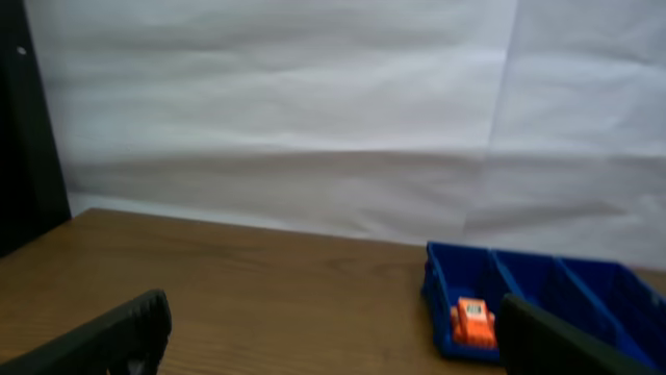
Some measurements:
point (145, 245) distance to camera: 62 cm
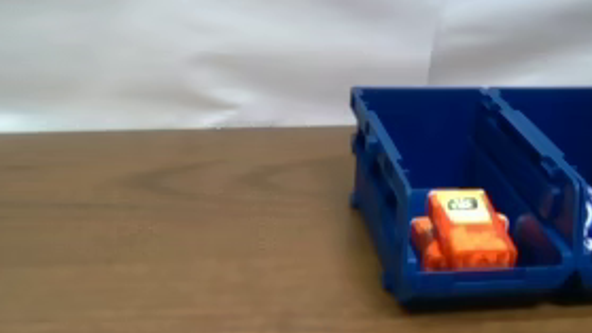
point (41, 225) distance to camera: 47 cm
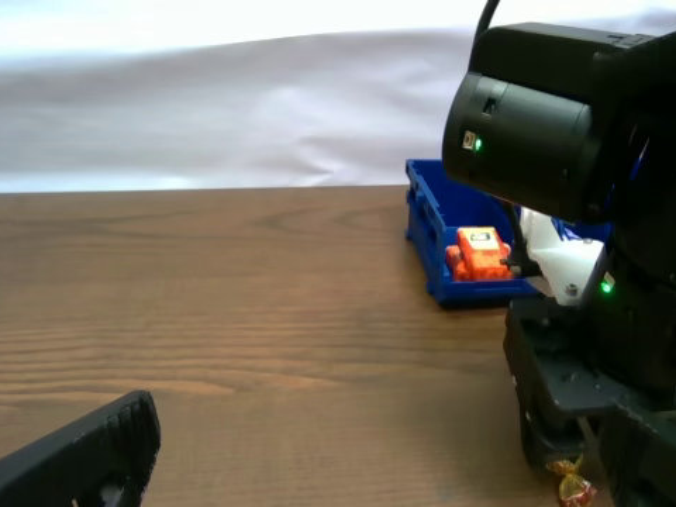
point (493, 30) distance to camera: 17 cm
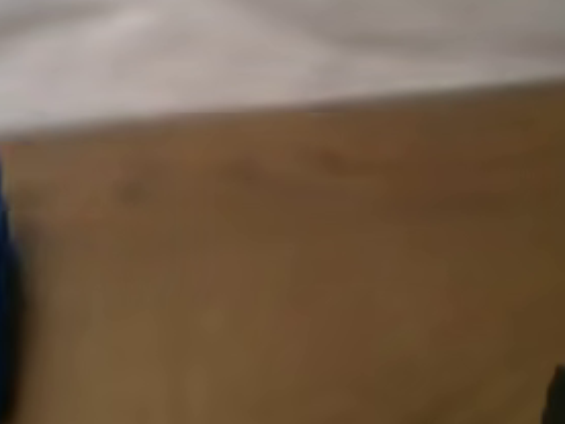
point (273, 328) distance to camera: 45 cm
